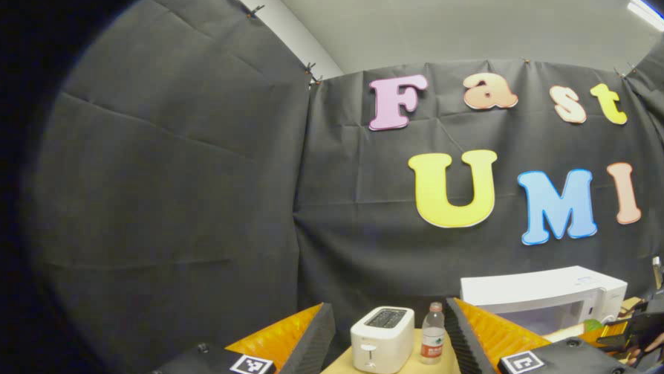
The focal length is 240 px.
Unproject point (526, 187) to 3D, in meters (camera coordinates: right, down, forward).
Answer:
(0.756, -0.009, 0.702)

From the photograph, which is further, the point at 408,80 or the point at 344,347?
the point at 408,80

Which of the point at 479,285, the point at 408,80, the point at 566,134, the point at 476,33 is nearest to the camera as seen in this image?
the point at 479,285

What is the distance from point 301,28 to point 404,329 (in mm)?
3132

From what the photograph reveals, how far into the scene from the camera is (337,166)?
1.075 metres

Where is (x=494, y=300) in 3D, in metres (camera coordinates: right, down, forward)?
(0.356, 0.299, 0.391)

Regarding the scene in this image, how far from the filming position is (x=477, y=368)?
0.053m

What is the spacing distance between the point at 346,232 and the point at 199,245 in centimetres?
57.4

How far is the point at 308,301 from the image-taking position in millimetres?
952

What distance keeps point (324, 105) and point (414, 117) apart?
53.6 centimetres

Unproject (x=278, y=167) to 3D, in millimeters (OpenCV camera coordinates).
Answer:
(-234, -95, 1017)

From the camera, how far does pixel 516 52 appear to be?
5.450 feet

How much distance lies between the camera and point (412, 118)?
1044mm

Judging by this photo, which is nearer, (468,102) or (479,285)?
(479,285)

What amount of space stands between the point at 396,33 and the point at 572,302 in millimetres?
2996

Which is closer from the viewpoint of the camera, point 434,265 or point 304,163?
point 434,265

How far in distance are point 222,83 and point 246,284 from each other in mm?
850

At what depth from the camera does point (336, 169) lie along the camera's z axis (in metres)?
1.071

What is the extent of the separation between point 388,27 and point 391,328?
2972mm

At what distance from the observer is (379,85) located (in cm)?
121.7

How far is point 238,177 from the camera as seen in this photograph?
2.721 feet

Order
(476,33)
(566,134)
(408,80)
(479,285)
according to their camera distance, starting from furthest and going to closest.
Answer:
1. (476,33)
2. (408,80)
3. (566,134)
4. (479,285)

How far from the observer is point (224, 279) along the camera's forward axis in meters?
0.674
